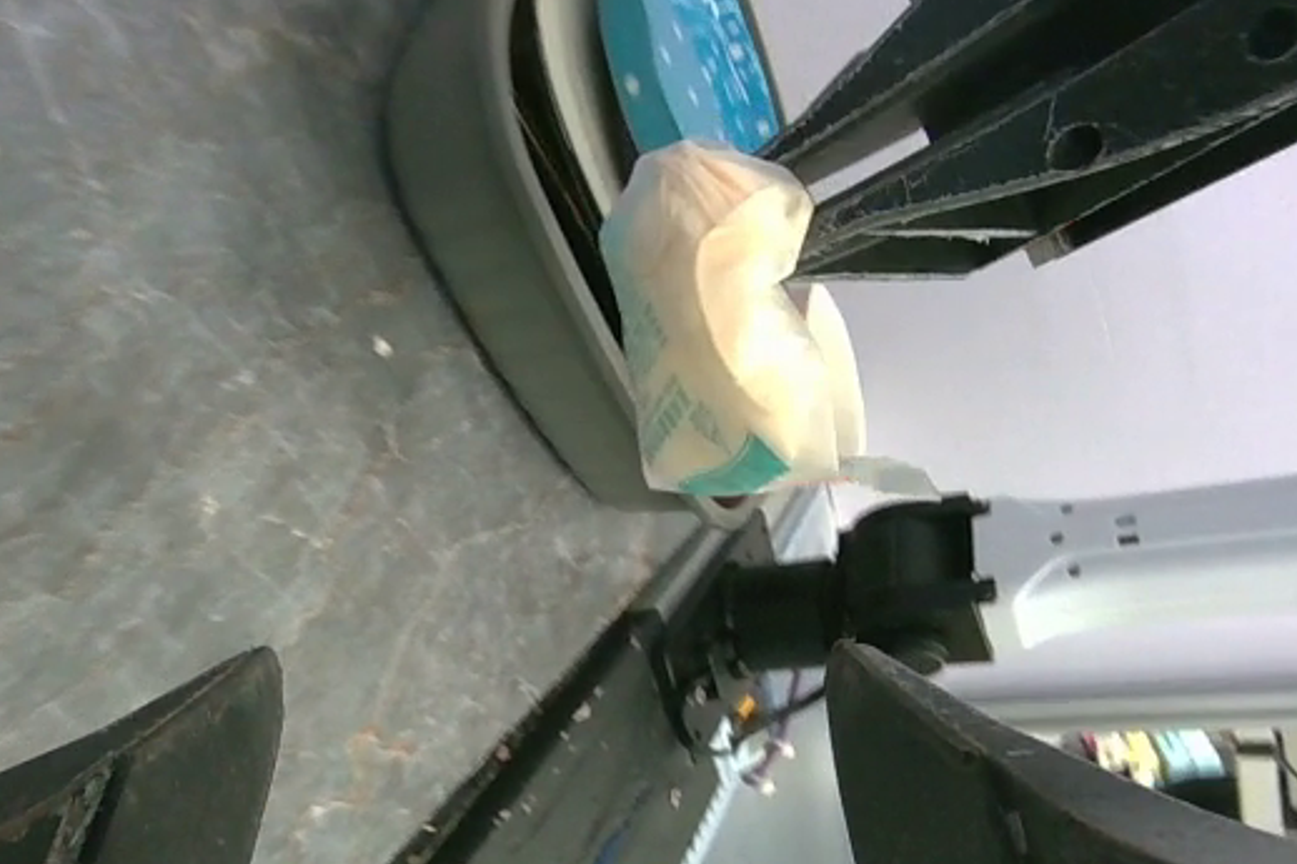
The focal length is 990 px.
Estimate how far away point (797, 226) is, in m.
0.20
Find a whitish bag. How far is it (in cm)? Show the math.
Pixel: (744, 379)
Endpoints: (697, 145), (764, 489)
Apparent size = sqrt((764 - 697)^2 + (489 - 145)^2) = 350 px
Physical size ≈ 7.2 cm
Depth = focal length * physical size / apparent size = 990 * 7.2 / 350 = 20.4 cm
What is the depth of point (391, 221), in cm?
34.7
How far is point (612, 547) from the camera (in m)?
0.47
